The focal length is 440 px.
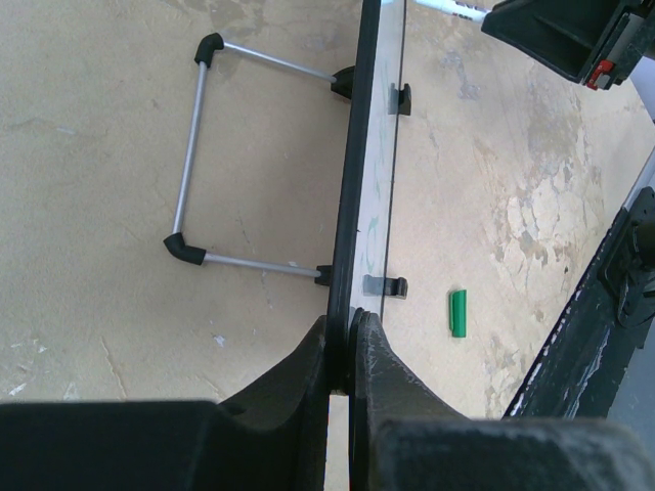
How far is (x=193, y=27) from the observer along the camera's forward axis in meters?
0.316

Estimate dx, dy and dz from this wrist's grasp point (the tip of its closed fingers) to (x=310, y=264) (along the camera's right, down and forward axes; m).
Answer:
(-0.019, -0.013, 0.175)

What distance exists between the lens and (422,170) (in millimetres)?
389

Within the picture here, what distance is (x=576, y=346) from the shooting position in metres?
0.441

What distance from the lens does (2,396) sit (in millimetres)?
233

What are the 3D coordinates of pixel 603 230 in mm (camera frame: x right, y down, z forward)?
(345, -19, 515)

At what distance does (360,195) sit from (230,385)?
0.203 meters

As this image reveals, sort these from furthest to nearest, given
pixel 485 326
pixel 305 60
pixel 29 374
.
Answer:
pixel 485 326
pixel 305 60
pixel 29 374

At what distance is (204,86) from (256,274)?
134mm

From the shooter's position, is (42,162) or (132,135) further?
(132,135)

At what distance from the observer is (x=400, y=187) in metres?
0.374

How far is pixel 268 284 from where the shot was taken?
12.04 inches

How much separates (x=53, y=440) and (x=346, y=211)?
91 mm

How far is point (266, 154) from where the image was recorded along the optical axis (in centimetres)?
32.3

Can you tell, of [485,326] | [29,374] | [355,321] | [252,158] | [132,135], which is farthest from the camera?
[485,326]

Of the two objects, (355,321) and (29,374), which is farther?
(29,374)

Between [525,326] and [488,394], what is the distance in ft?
0.273

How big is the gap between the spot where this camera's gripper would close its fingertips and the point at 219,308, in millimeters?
160

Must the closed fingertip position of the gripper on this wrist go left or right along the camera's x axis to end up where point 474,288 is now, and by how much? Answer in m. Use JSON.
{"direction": "right", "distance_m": 0.128}

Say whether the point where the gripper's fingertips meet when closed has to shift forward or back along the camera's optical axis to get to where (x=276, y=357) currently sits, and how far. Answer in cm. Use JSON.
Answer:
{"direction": "forward", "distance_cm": 15.1}

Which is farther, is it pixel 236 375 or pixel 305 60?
pixel 305 60

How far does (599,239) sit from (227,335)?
457 mm

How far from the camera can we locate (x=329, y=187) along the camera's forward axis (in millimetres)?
342

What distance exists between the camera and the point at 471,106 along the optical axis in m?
0.438

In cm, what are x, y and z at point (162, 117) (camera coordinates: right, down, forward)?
(-10.5, -8.3, 29.5)

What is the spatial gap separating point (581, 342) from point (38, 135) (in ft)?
1.643

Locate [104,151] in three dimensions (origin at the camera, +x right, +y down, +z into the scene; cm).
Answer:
(-13.1, -5.6, 27.6)
